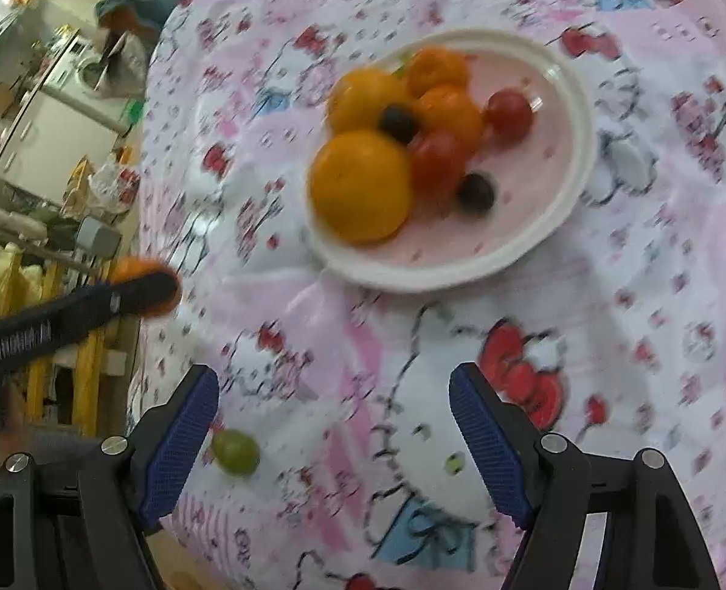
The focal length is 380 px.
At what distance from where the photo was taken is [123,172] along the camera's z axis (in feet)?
5.303

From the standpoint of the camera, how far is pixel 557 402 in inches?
5.76

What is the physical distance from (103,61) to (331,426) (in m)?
1.099

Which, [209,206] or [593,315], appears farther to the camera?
[209,206]

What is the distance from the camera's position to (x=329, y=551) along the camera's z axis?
171mm

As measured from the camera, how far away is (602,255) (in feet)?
0.491

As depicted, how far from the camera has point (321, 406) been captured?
21.7 centimetres

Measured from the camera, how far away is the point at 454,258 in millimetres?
191

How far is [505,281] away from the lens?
18.2cm

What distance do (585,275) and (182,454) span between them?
173 mm

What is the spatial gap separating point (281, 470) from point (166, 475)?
0.510ft

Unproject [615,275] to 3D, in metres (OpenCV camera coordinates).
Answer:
(0.115, -0.007, 0.142)

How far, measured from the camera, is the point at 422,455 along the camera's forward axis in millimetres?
173

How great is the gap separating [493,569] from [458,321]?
5.02 inches

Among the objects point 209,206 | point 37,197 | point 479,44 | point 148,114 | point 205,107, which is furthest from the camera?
point 37,197

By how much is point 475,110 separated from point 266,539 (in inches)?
11.23

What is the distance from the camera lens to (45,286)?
3.918 feet

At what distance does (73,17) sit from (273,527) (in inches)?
128.11

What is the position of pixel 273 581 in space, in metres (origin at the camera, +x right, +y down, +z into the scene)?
(-0.051, 0.181, 0.180)

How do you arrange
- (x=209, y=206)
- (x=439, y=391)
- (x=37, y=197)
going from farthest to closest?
1. (x=37, y=197)
2. (x=209, y=206)
3. (x=439, y=391)

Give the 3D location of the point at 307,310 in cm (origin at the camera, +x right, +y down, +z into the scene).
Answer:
(-3.6, 1.0, 24.2)

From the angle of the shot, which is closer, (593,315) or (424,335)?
(593,315)

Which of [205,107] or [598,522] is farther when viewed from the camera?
[205,107]
